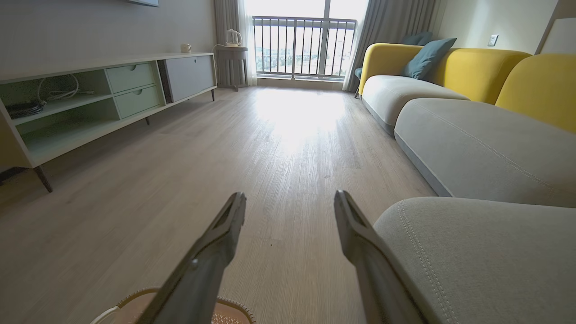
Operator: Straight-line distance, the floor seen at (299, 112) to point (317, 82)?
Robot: 1.46 meters
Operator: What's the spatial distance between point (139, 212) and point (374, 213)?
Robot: 0.98 meters
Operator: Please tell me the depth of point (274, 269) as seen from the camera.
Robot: 0.69 meters
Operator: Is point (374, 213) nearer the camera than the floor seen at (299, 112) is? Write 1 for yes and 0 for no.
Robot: 1
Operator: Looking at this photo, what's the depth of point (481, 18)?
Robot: 1.95 meters
